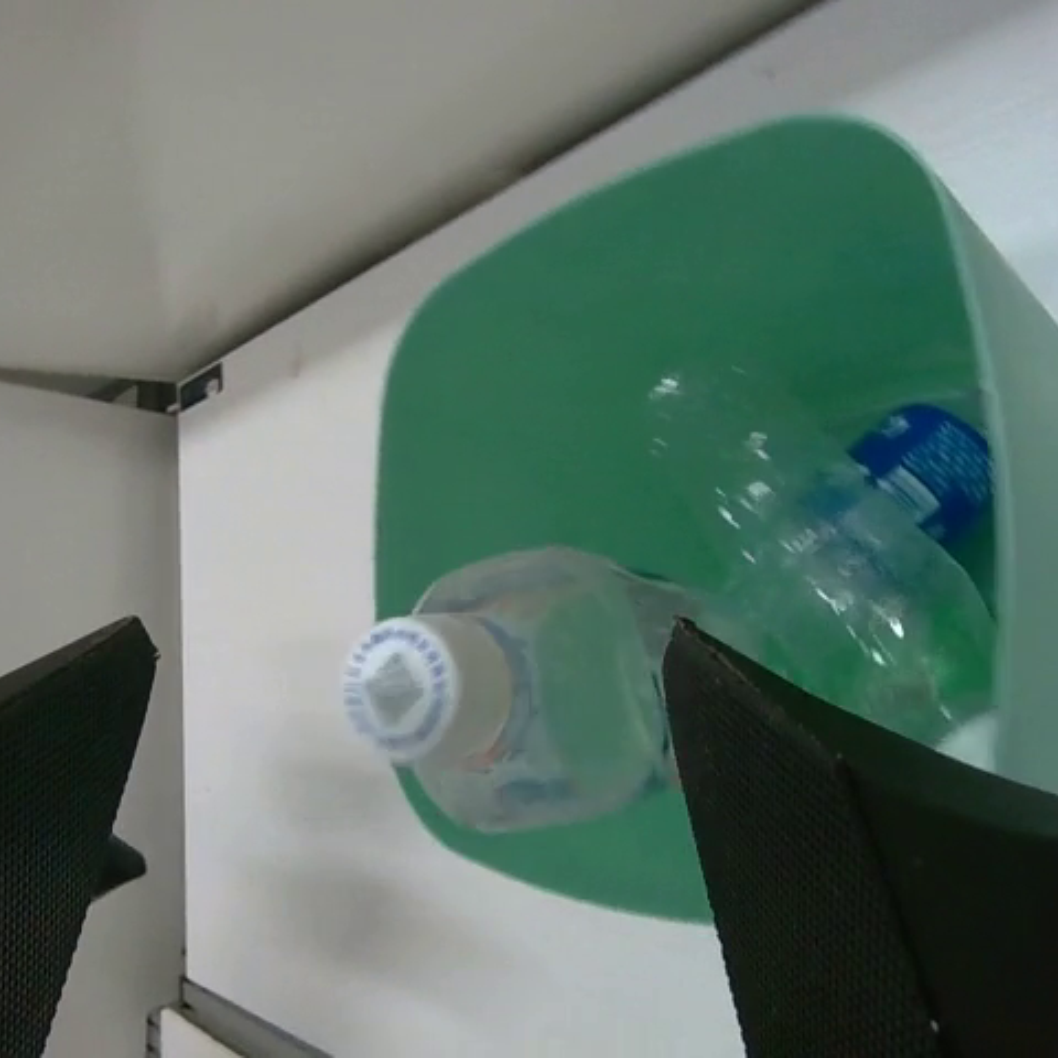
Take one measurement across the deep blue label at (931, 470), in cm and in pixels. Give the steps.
Physical size ≈ 4.3 cm
Edge pixels: (903, 499), (975, 427)
Size in pixels = √((975 - 903)² + (499 - 427)²) = 102 px
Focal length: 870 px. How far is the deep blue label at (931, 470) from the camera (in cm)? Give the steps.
Depth = focal length · physical size / size in pixels = 870 · 4.3 / 102 = 36.7 cm
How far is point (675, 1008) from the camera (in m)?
0.51
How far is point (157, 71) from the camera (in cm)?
51.0
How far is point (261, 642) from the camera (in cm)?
89.3
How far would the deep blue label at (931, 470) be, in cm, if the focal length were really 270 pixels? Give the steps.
Depth = focal length · physical size / size in pixels = 270 · 4.3 / 102 = 11.4 cm
